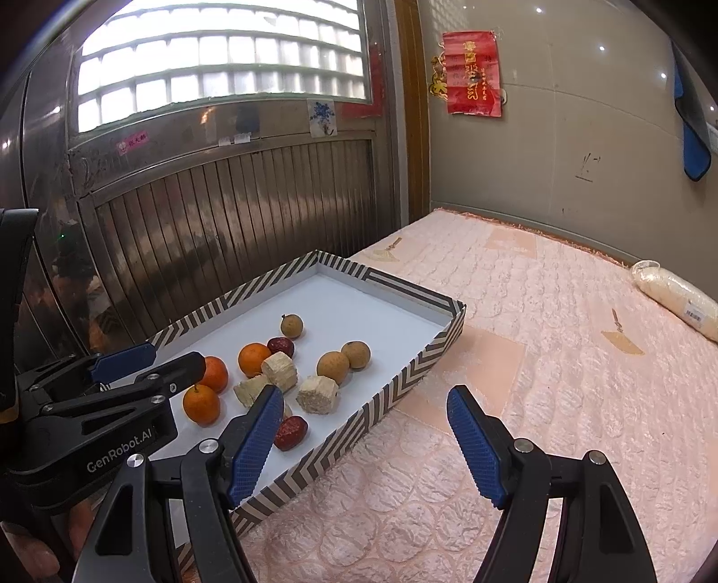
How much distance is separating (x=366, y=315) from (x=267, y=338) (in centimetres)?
11.2

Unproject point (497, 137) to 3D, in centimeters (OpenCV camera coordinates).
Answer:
(37.5, -50.0, 57.0)

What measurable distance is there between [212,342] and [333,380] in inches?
6.64

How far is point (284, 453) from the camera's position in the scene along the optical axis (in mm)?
178

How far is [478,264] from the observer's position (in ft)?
1.295

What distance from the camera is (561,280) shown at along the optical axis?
1.169 ft

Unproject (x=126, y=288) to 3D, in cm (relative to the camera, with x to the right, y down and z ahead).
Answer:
(-32.5, -4.2, 28.0)

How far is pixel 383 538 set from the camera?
5.03 inches

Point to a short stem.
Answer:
(196,388)

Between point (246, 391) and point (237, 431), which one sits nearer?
point (237, 431)

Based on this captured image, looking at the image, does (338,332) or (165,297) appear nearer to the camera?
(338,332)

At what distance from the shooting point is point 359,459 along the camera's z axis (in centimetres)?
17.5

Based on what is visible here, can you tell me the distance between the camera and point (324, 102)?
0.423 m

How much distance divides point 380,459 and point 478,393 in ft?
0.325

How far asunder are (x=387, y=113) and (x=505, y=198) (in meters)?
0.402

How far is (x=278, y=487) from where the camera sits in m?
0.132

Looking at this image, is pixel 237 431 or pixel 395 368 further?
pixel 395 368

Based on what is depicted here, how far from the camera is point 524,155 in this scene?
0.554 meters
